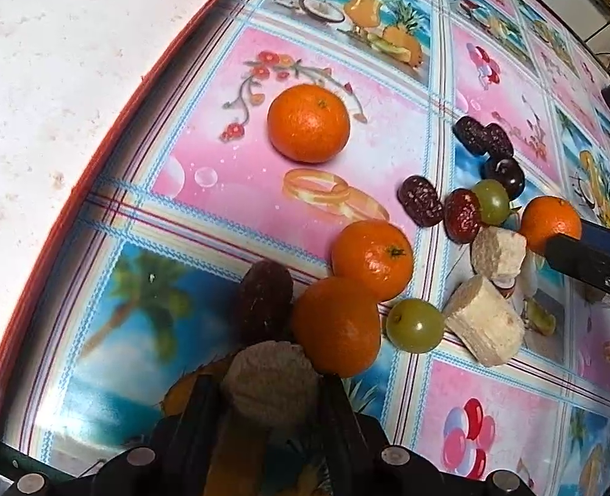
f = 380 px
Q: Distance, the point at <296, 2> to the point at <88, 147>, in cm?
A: 17.6
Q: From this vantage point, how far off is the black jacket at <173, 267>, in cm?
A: Not in the image
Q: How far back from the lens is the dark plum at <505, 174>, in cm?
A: 20.4
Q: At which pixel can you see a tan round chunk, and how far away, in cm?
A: <270, 382>, 10.8 centimeters
